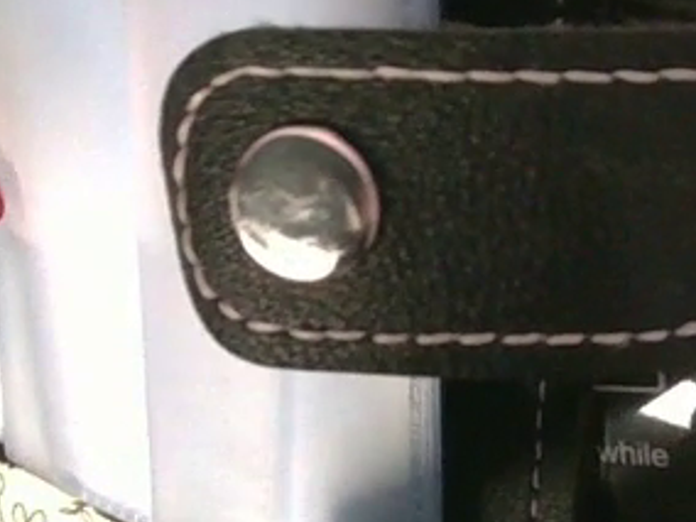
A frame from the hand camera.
Input: How far away does the spot at pixel column 158, row 219 sit from the point where this was shot? Give it in cm.
Output: 10.1 cm.
Input: How far away does the spot at pixel column 479, row 216 sit from the point where this was shot? Give it in cm.
Output: 6.4 cm.
Input: How far away does the spot at pixel column 547, row 148 sit from the point where this was shot? Give it in cm.
Output: 6.2 cm.
